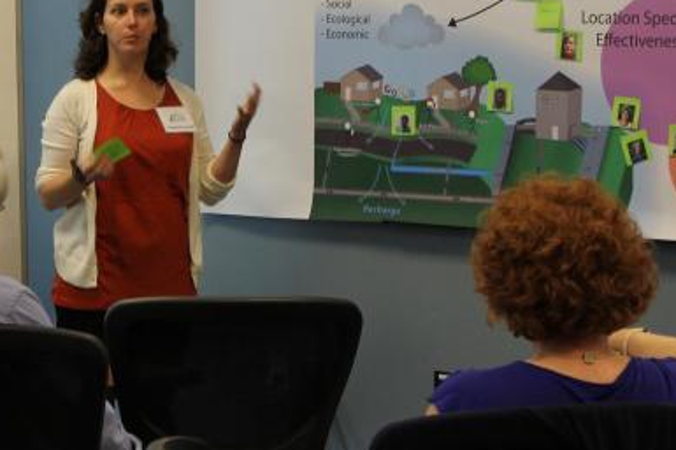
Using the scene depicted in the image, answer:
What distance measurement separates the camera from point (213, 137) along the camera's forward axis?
568 centimetres

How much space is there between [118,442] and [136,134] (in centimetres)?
198

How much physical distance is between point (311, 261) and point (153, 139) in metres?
0.78

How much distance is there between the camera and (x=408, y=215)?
5.39 meters

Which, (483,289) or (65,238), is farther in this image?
(65,238)

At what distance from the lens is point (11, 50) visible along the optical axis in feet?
17.9

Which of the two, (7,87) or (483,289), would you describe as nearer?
(483,289)

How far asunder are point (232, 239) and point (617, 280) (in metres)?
3.16

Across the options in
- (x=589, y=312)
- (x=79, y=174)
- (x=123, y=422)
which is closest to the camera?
(x=589, y=312)

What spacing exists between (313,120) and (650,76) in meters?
1.08

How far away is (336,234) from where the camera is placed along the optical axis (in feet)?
18.2

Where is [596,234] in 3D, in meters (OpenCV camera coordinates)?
(0.39, 0.02, 2.68)

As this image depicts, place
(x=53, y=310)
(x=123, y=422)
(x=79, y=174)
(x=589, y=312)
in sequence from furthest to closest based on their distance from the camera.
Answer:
(x=53, y=310), (x=79, y=174), (x=123, y=422), (x=589, y=312)

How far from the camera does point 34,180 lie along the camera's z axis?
6.16 meters

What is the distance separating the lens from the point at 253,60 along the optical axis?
18.4ft

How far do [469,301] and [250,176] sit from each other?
84 centimetres

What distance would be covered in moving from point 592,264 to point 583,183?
0.20 metres

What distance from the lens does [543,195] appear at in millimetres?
2762

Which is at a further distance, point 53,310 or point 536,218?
point 53,310

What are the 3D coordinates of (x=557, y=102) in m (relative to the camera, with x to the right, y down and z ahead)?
(0.64, -0.36, 5.16)

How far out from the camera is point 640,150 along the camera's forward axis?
16.6 feet

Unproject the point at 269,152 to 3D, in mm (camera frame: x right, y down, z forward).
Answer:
(-221, -235, 5598)

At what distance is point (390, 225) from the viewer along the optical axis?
215 inches
